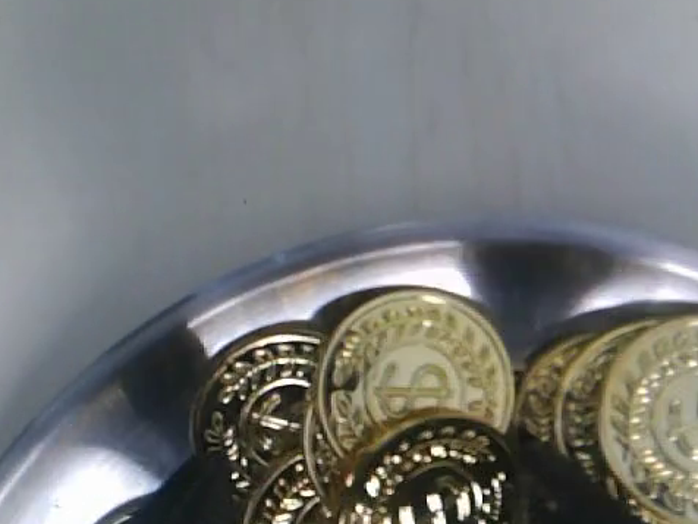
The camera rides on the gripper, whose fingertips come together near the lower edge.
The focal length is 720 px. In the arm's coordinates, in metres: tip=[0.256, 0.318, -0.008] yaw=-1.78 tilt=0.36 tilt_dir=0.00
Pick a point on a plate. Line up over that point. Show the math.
Plate: at (87, 448)
Going straight down, the gripper lands at: (370, 505)
Offset right in the picture ≈ -0.050 m
Offset up in the picture ≈ 0.007 m
Picture right, in the arm's axes = (cos(yaw), sin(yaw)) = (cos(-1.78), sin(-1.78)) = (-0.208, -0.978)
Picture up, in the arm's axes = (-sin(yaw), cos(yaw)) = (0.978, -0.208)
Move = offset right × picture right + offset up × picture up = -0.050 × (-0.208, -0.978) + 0.007 × (0.978, -0.208) = (0.017, 0.047) m
New position = tip + move = (0.256, 0.318) + (0.017, 0.047) = (0.273, 0.365) m
Length of the move = √(0.017² + 0.047²) = 0.050 m
Lined up before moving (within 0.02 m)? 0.050 ≥ 0.02, so no
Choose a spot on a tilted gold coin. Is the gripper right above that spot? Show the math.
Tilted gold coin: at (425, 511)
Going straight down, the gripper lands at: (370, 505)
Offset right in the picture ≈ 0.009 m
Offset up in the picture ≈ 0.000 m
Picture right, in the arm's axes = (cos(yaw), sin(yaw)) = (cos(-1.78), sin(-1.78)) = (-0.208, -0.978)
Picture up, in the arm's axes = (-sin(yaw), cos(yaw)) = (0.978, -0.208)
Move = offset right × picture right + offset up × picture up = 0.009 × (-0.208, -0.978) + 0.000 × (0.978, -0.208) = (-0.002, -0.009) m
New position = tip + move = (0.256, 0.318) + (-0.002, -0.009) = (0.254, 0.309) m
Length of the move = √((-0.002)² + (-0.009)²) = 0.009 m
Lined up (within 0.02 m)? 0.009 < 0.02, so yes
